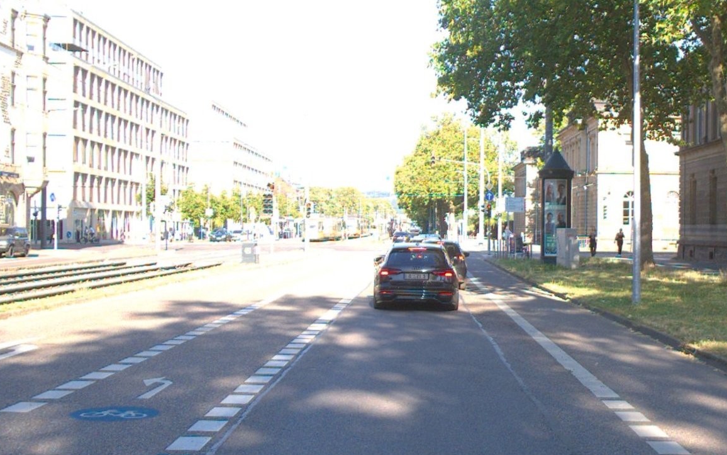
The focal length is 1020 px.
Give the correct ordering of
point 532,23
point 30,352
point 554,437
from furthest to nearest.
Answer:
point 532,23 > point 30,352 > point 554,437

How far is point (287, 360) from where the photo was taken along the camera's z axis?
1306 cm

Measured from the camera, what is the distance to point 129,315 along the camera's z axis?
63.2 feet

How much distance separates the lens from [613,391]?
34.7ft

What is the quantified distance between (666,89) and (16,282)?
24.4 meters

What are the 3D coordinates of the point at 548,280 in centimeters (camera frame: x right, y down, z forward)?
(625, 173, 3406)

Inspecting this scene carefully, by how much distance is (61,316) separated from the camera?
18.9m

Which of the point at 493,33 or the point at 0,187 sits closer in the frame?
the point at 493,33

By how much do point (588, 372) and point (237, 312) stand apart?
33.0 ft

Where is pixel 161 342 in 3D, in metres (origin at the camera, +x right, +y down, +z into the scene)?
(-2.88, 1.57, 14.90)

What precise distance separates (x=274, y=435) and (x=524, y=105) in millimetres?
28233

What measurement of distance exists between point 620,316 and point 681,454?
489 inches

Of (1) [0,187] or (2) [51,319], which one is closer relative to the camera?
(2) [51,319]

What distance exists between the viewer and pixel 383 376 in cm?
1157

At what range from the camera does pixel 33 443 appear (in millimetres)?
7830

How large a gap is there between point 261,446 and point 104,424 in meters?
1.66

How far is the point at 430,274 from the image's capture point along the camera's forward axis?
72.1 ft

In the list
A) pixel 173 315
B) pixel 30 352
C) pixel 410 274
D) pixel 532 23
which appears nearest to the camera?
pixel 30 352

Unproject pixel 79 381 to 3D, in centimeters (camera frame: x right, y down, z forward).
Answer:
(-295, 154, 1094)

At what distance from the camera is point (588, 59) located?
37421 mm

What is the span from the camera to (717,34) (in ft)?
108

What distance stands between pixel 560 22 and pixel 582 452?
79.5ft

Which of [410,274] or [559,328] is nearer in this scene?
[559,328]
